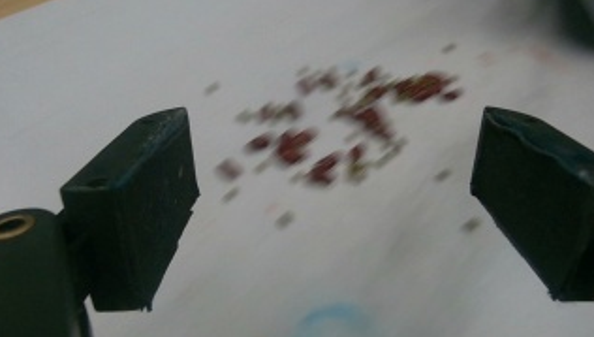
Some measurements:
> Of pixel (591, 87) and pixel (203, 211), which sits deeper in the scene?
pixel (591, 87)
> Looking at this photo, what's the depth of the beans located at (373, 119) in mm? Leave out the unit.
264
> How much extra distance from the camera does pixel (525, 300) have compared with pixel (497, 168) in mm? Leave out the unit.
86
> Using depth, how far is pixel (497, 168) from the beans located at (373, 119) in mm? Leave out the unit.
169
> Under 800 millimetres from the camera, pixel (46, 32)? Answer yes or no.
yes
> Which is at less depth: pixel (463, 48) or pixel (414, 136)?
pixel (414, 136)
